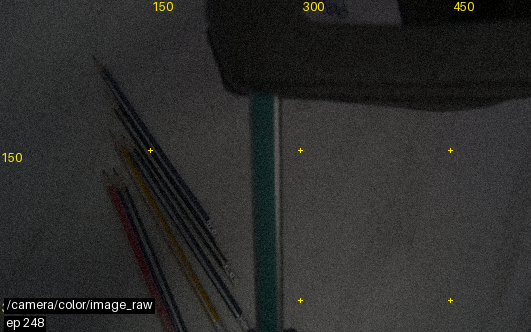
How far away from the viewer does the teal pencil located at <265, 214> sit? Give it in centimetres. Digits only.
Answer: 6.0
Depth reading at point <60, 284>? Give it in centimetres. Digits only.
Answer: 20.3
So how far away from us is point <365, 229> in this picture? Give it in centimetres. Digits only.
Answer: 23.8
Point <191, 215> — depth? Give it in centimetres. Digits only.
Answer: 22.1
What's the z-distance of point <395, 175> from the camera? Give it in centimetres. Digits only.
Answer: 25.5
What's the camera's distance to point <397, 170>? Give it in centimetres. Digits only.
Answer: 25.6
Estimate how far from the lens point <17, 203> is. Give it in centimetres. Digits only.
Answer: 21.5
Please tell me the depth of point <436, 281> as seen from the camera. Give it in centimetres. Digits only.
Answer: 23.2
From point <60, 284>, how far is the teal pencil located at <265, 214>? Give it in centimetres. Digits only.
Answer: 22.3
